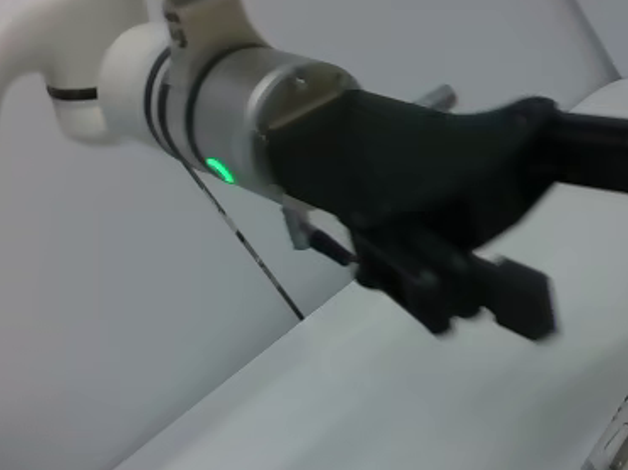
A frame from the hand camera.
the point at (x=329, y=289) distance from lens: 0.903 m
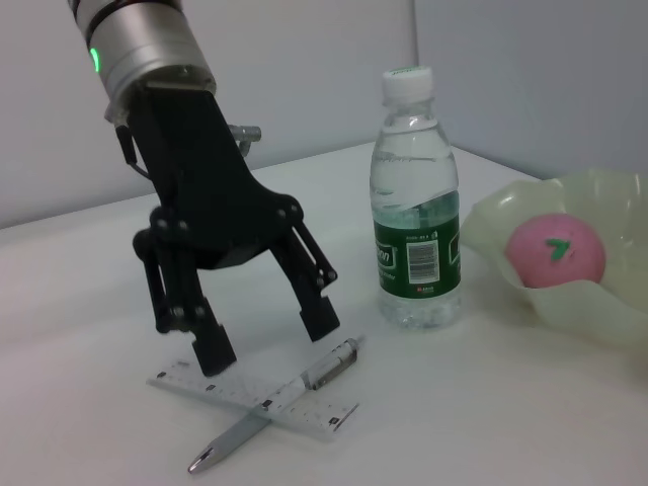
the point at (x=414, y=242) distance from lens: 0.403 m
